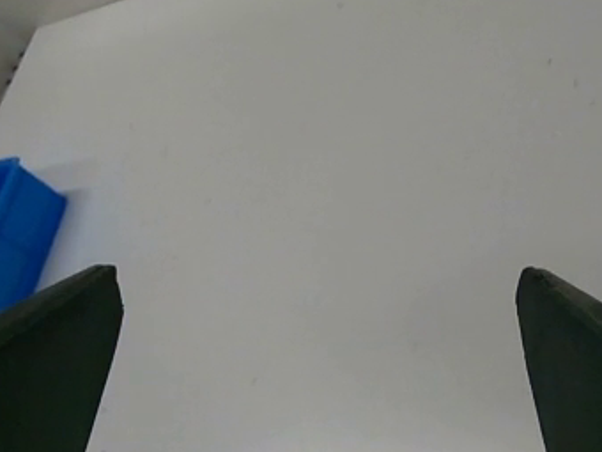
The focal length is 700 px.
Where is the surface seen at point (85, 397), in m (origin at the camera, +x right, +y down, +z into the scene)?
(-0.041, 0.033, 0.136)

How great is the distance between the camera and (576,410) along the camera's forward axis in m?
0.11

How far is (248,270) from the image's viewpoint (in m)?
0.67

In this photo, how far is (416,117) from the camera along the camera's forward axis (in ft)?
2.15

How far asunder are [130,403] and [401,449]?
0.891 ft

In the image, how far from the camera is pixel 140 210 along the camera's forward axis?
78.6 cm

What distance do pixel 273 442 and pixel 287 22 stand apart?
0.49m

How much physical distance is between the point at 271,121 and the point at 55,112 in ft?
1.26

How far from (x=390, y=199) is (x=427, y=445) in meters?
0.22

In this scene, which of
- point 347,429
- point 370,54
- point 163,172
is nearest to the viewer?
point 347,429

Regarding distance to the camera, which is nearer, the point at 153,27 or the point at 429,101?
the point at 429,101

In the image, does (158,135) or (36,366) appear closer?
(36,366)

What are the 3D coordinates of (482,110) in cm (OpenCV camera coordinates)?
(16.6, -10.5, 62.2)

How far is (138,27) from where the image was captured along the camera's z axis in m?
0.99

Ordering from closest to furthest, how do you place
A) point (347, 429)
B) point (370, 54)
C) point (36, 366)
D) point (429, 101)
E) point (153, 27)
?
point (36, 366), point (347, 429), point (429, 101), point (370, 54), point (153, 27)

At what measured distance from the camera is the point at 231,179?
0.74m

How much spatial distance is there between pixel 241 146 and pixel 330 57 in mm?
138

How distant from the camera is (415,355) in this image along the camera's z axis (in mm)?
541

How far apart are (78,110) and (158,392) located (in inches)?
18.28

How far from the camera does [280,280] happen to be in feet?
2.10

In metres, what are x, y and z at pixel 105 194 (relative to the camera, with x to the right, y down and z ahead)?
(-0.229, -0.038, 0.830)

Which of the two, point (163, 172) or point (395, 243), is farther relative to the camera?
point (163, 172)

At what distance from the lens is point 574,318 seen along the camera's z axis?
111 millimetres
